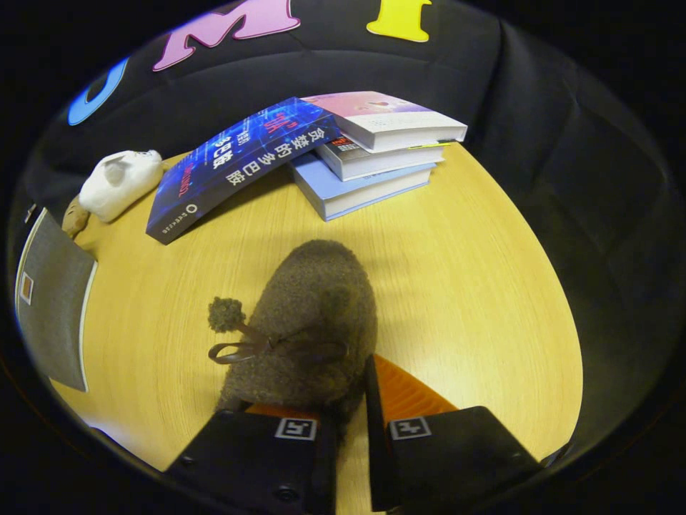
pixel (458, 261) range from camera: 9 inches
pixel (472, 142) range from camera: 25 inches
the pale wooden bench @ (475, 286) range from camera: 8 inches
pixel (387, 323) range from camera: 7 inches
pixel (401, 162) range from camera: 10 inches
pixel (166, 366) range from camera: 6 inches
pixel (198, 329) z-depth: 7 inches
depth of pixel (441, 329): 7 inches
